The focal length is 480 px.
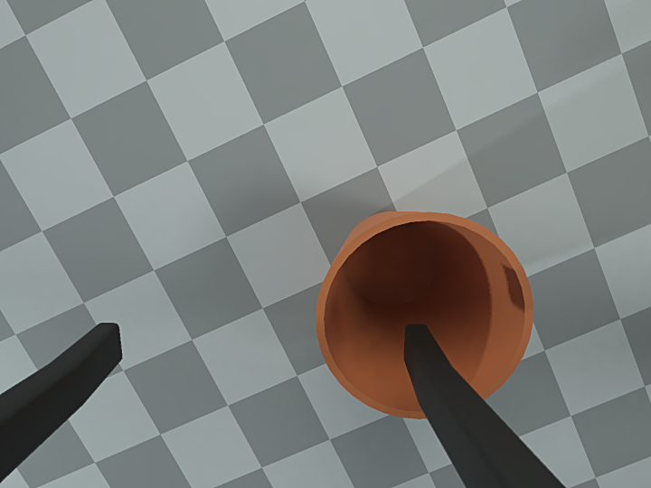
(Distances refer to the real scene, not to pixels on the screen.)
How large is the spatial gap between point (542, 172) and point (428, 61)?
0.276 ft

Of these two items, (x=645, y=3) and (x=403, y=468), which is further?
(x=403, y=468)

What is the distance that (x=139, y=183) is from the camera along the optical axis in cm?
25.8

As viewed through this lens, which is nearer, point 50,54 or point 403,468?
point 50,54

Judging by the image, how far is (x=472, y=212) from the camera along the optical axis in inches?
10.25

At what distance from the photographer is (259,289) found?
0.27 metres

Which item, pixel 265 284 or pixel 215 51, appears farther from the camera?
pixel 265 284

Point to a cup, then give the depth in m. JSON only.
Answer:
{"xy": [427, 289], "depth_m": 0.263}

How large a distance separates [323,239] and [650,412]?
0.22m

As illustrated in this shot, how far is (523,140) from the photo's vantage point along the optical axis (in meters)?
0.25

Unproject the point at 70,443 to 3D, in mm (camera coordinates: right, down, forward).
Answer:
(-152, 119, 288)

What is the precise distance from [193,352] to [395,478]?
14.3 cm

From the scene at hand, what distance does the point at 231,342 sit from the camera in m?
0.28

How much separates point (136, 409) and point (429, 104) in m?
0.24

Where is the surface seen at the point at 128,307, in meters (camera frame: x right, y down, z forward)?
(-0.110, 0.036, 0.272)

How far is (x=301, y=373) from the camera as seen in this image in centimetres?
27.9

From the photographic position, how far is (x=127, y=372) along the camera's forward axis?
0.28 metres

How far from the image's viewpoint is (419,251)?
26.0 centimetres
